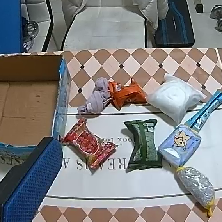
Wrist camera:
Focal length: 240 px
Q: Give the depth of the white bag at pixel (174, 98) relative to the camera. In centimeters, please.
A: about 58.6 centimeters
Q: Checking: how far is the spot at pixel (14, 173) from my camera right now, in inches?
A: about 3.8 inches
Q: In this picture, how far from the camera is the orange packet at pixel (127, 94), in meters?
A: about 0.617 meters
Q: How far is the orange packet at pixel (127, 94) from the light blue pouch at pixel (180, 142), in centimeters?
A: about 18.2 centimeters
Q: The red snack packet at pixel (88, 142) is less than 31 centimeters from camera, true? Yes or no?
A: no
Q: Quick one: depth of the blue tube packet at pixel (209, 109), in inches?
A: about 23.1 inches
